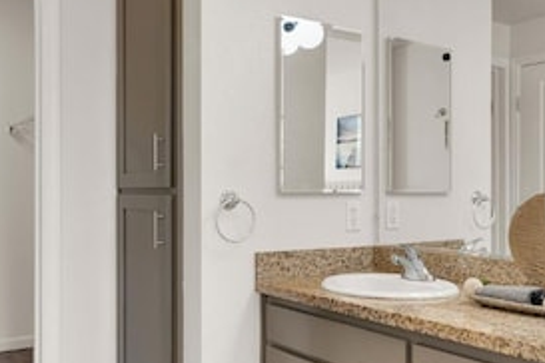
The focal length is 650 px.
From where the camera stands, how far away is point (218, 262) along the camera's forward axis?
7.57 feet

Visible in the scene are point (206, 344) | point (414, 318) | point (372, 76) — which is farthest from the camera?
point (372, 76)

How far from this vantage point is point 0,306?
4778mm

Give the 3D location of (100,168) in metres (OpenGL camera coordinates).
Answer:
(-0.75, 0.06, -2.91)

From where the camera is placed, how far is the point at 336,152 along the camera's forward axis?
2.58 m

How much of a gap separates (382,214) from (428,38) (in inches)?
28.8

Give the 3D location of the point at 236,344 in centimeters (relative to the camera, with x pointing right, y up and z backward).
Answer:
(-13, -59, -237)

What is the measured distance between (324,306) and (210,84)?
0.86 meters

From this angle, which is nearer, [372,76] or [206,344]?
[206,344]

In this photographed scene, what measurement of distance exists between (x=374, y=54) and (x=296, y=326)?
1173 millimetres

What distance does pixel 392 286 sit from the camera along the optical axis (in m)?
2.33

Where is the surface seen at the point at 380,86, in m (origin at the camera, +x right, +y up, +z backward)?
(0.45, 0.39, -2.69)

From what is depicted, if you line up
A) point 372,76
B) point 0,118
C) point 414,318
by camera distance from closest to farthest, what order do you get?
1. point 414,318
2. point 372,76
3. point 0,118

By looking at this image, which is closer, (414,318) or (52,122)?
(414,318)

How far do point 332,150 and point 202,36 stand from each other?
68 cm

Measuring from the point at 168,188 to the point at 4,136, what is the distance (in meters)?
2.88

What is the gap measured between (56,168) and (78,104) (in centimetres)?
29

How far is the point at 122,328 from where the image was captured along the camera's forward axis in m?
2.89

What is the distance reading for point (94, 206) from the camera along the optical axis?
2.90m

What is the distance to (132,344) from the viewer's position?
2.80 meters

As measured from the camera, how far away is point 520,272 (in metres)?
2.11

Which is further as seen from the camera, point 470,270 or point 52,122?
point 52,122

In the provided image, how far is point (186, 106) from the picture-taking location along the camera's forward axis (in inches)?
93.1
